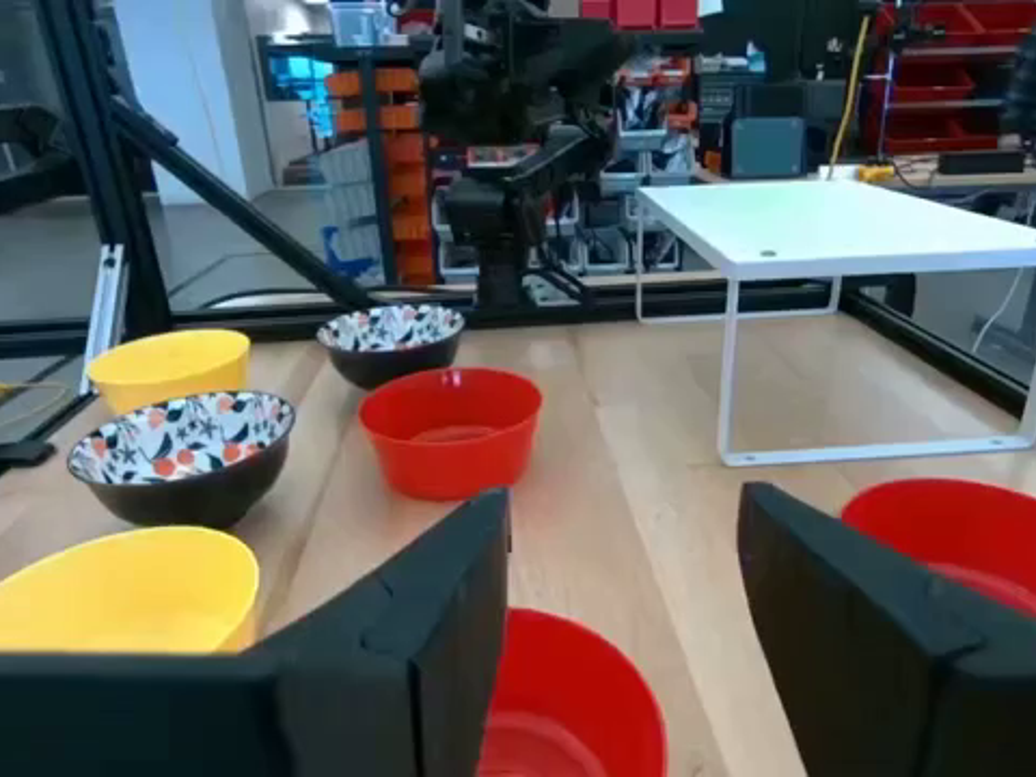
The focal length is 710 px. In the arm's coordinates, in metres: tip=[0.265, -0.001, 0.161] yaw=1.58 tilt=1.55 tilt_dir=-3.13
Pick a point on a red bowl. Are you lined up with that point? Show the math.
Red bowl: at (450, 419)
Going straight down, the gripper lands: below the picture
Offset right in the picture: about -0.093 m
Offset up in the picture: about 0.378 m
Picture right, in the arm's axes = (cos(yaw), sin(yaw)) = (cos(1.58), sin(1.58)) = (-0.009, 1.000)
Picture up, in the arm's axes = (-sin(yaw), cos(yaw)) = (-1.000, -0.009)
Move = offset right * picture right + offset up * picture up = -0.093 * (-0.009, 1.000) + 0.378 * (-1.000, -0.009) = (-0.377, -0.096) m
Goal = tip + move = (0.265, -0.001) + (-0.377, -0.096) = (-0.112, -0.097) m
Distance to move = sqrt((-0.377)^2 + (-0.096)^2) = 0.389 m
Lined up (within 0.02 m)? 0.389 >= 0.02, so no
